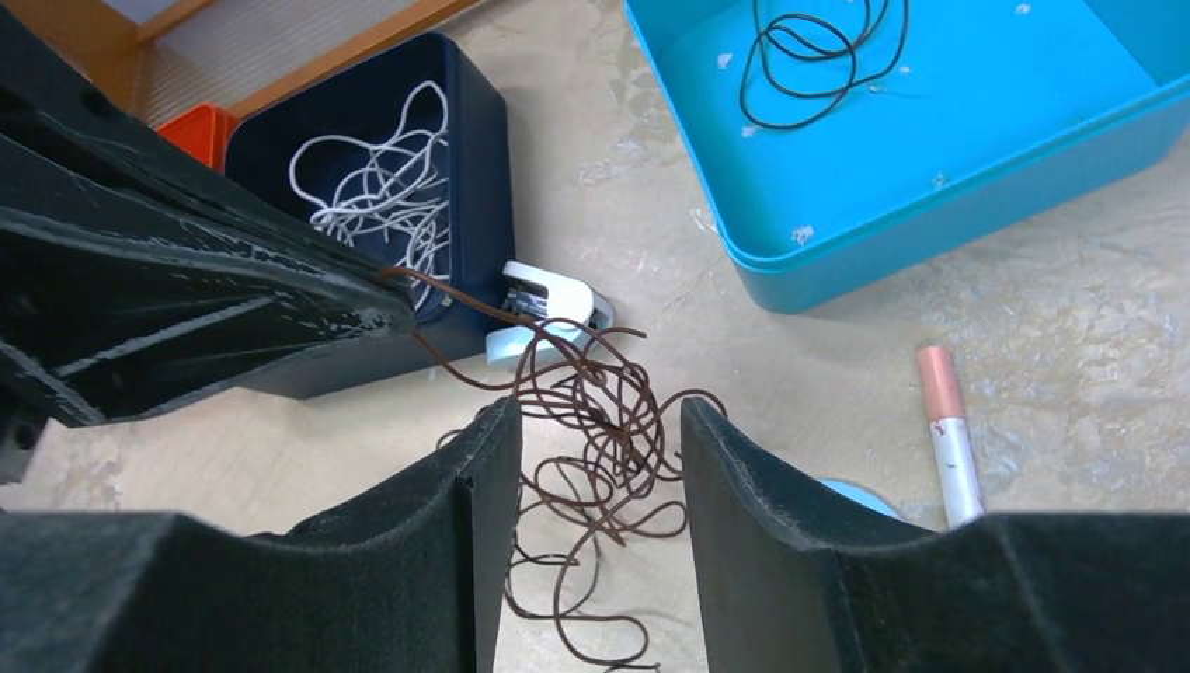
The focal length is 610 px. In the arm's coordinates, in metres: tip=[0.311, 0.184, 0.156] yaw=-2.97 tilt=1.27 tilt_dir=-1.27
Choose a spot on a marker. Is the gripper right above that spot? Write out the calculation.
Marker: at (935, 365)
Going straight down, the gripper lands at: (733, 479)
Offset right in the image ≈ 0.088 m
Offset up in the image ≈ 0.039 m
Image right, in the arm's axes = (cos(yaw), sin(yaw)) = (cos(-2.97), sin(-2.97)) = (-0.985, -0.171)
Image up, in the arm's axes = (-sin(yaw), cos(yaw)) = (0.171, -0.985)
Move = offset right · image right + offset up · image up = 0.088 · (-0.985, -0.171) + 0.039 · (0.171, -0.985) = (-0.080, -0.053) m
New position = tip + move = (0.311, 0.184) + (-0.080, -0.053) = (0.231, 0.131) m
Length of the move = √((-0.080)² + (-0.053)²) = 0.096 m
Lined up (within 0.02 m)? 0.096 ≥ 0.02, so no
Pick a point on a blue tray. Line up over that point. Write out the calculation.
Blue tray: at (1030, 104)
Going straight down, the gripper lands at: (733, 479)
Offset right in the image ≈ 0.146 m
Offset up in the image ≈ 0.153 m
Image right, in the arm's axes = (cos(yaw), sin(yaw)) = (cos(-2.97), sin(-2.97)) = (-0.985, -0.171)
Image up, in the arm's axes = (-sin(yaw), cos(yaw)) = (0.171, -0.985)
Move = offset right · image right + offset up · image up = 0.146 · (-0.985, -0.171) + 0.153 · (0.171, -0.985) = (-0.118, -0.176) m
New position = tip + move = (0.311, 0.184) + (-0.118, -0.176) = (0.193, 0.008) m
Length of the move = √((-0.118)² + (-0.176)²) = 0.212 m
Already lined up (within 0.02 m)? 0.212 ≥ 0.02, so no
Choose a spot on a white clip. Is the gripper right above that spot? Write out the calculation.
White clip: at (547, 295)
Going straight down, the gripper lands at: (733, 479)
Offset right in the image ≈ -0.084 m
Offset up in the image ≈ 0.096 m
Image right, in the arm's axes = (cos(yaw), sin(yaw)) = (cos(-2.97), sin(-2.97)) = (-0.985, -0.171)
Image up, in the arm's axes = (-sin(yaw), cos(yaw)) = (0.171, -0.985)
Move = offset right · image right + offset up · image up = -0.084 · (-0.985, -0.171) + 0.096 · (0.171, -0.985) = (0.099, -0.080) m
New position = tip + move = (0.311, 0.184) + (0.099, -0.080) = (0.410, 0.104) m
Length of the move = √(0.099² + (-0.080)²) = 0.127 m
Lined up (within 0.02 m)? 0.127 ≥ 0.02, so no
